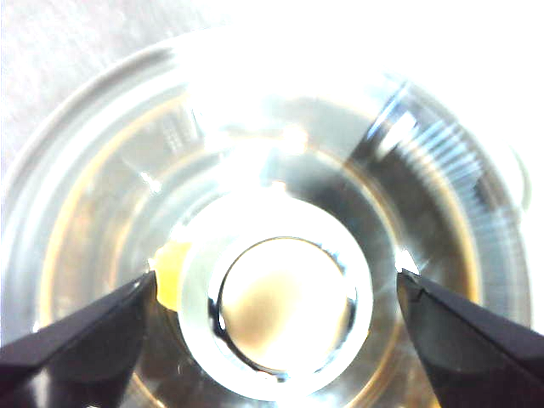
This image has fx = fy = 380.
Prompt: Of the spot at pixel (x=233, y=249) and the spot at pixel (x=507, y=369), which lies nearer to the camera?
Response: spot at pixel (x=507, y=369)

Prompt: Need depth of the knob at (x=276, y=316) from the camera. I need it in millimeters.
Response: 122

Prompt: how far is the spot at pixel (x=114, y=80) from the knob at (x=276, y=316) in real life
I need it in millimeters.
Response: 135

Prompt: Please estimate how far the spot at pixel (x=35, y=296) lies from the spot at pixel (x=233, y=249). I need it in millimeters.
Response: 107

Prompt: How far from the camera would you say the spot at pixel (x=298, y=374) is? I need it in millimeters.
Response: 124

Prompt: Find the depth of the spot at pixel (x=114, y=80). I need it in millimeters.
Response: 182

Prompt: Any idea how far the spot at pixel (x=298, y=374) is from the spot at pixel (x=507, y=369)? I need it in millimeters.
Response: 63

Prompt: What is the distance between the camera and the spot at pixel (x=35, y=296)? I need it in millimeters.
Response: 172

